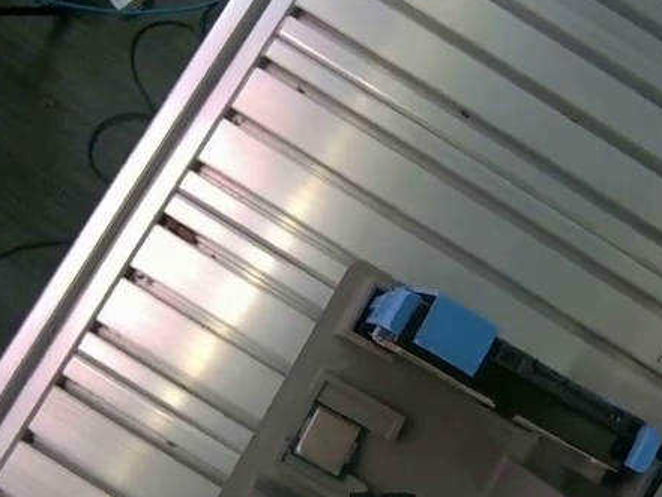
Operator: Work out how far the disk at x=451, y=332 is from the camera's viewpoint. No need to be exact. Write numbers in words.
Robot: twenty-two centimetres
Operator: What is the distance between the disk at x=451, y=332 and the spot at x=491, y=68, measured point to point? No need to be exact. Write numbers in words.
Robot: twenty-four centimetres
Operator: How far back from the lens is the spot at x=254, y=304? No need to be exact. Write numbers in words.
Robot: thirty-eight centimetres
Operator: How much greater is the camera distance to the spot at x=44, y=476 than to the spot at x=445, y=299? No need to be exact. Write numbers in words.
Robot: fourteen centimetres
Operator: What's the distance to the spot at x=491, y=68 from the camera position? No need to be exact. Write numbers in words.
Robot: forty centimetres
